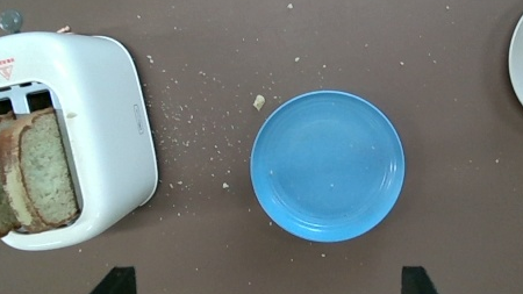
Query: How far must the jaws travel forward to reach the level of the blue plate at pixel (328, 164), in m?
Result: About 0.427 meters.
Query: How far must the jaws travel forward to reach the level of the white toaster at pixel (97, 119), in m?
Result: About 0.298 meters.
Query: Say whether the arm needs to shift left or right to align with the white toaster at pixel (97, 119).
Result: Left.
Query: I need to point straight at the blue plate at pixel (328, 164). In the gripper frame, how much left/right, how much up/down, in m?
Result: Right: 0.048 meters, then down: 0.052 meters.
